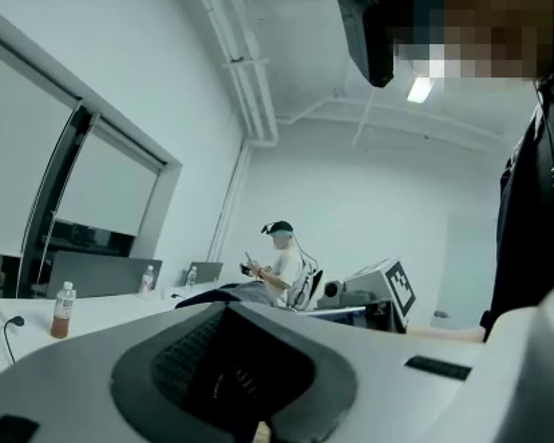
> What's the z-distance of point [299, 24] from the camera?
107.1 cm
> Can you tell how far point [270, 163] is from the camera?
228.7 cm
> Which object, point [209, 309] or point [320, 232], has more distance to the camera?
point [320, 232]
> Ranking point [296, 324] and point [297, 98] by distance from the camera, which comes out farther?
point [297, 98]
